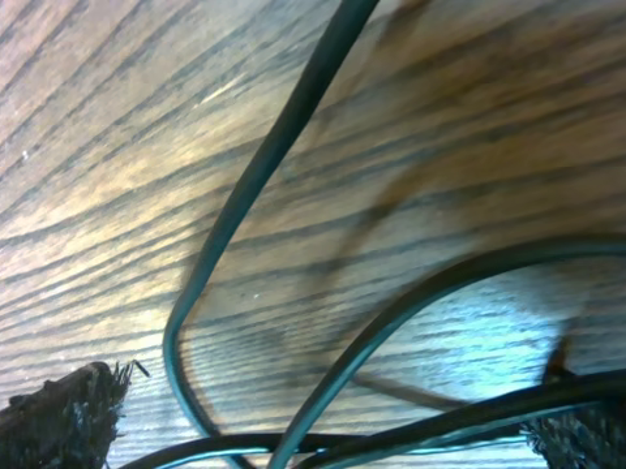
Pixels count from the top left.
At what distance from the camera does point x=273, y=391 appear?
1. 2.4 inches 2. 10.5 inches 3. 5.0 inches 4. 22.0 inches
3. 5.0 inches

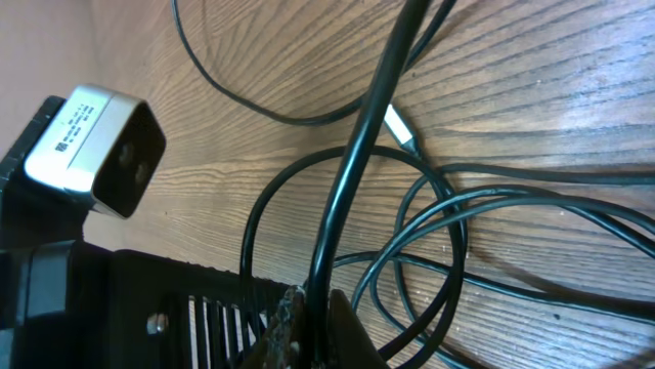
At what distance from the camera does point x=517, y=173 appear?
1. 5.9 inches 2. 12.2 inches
1. 5.9 inches

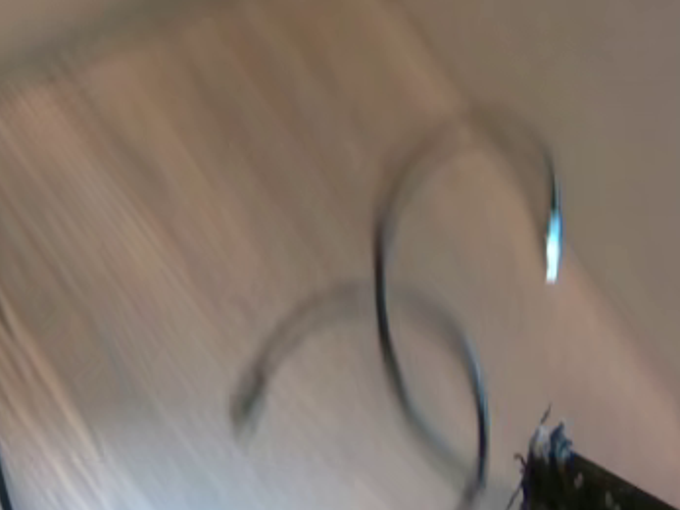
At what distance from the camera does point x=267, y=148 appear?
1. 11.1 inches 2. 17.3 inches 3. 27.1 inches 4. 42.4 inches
2. 17.3 inches

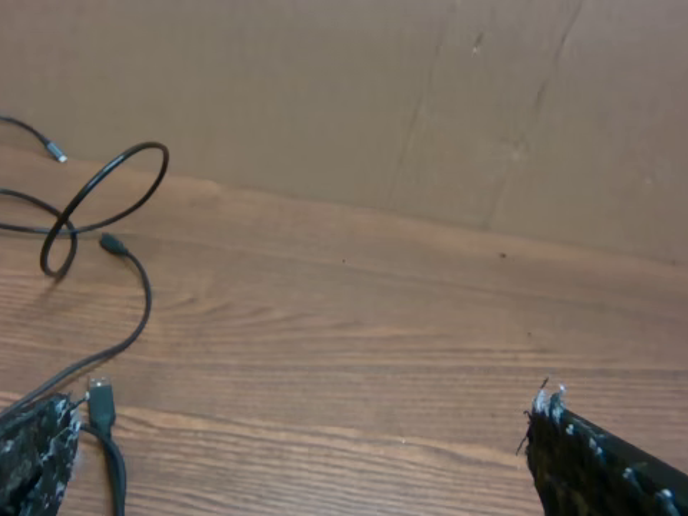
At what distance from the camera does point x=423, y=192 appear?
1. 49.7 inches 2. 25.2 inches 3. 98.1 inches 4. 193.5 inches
2. 25.2 inches

